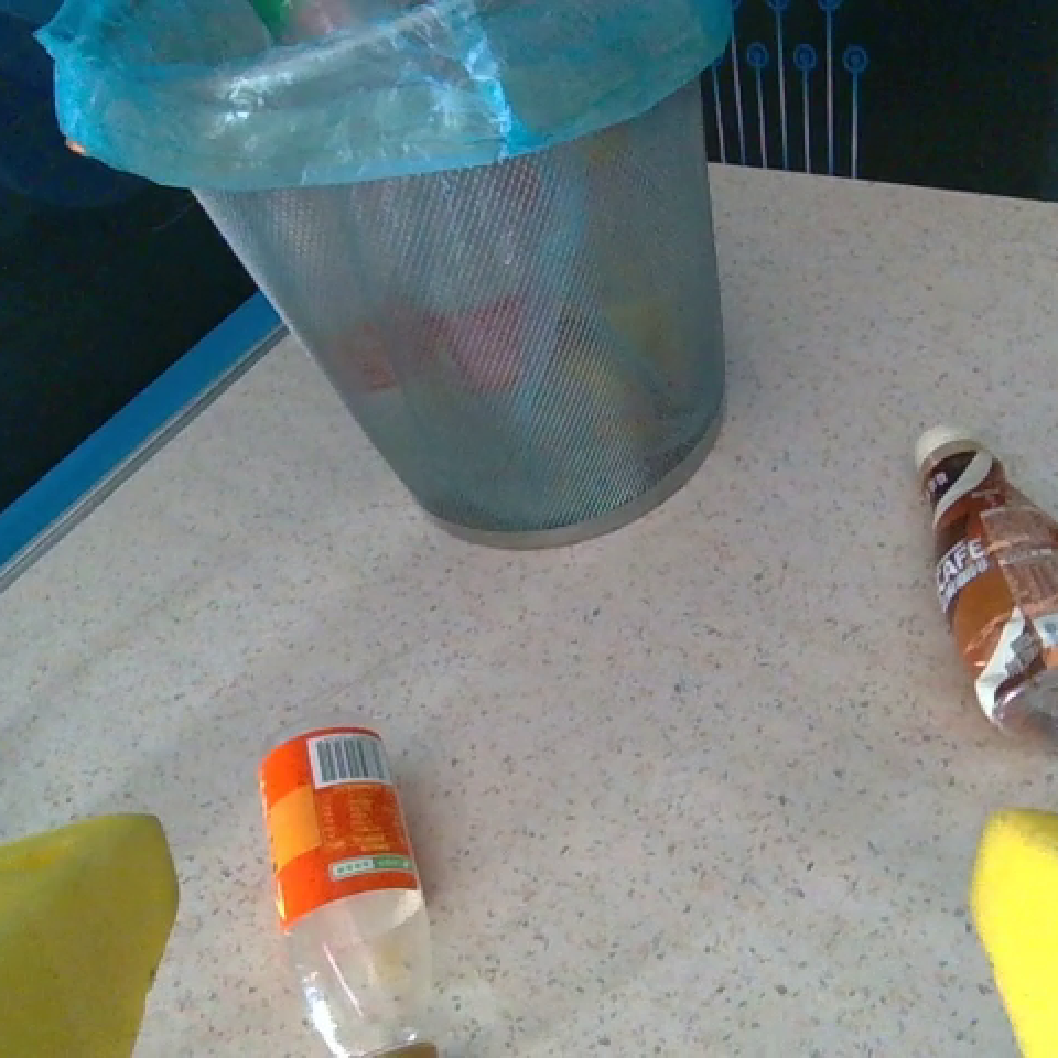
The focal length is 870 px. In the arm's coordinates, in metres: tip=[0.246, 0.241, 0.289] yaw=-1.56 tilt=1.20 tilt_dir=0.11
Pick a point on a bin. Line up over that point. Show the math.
Bin: pixel (510, 353)
Where the gripper would land: below the picture
Error right in the picture ≈ -0.054 m
Error up in the picture ≈ 0.273 m
Picture right, in the arm's axes = (cos(yaw), sin(yaw)) = (cos(-1.56), sin(-1.56)) = (0.011, -1.000)
Picture up, in the arm's axes = (-sin(yaw), cos(yaw)) = (1.000, 0.011)
Move = error right * picture right + error up * picture up = -0.054 * (0.011, -1.000) + 0.273 * (1.000, 0.011) = (0.272, 0.057) m
New position = tip + move = (0.246, 0.241) + (0.272, 0.057) = (0.518, 0.298) m
Length of the move = sqrt(0.272^2 + 0.057^2) = 0.278 m
Lined up to begin with (within 0.02 m)? 0.278 >= 0.02, so no
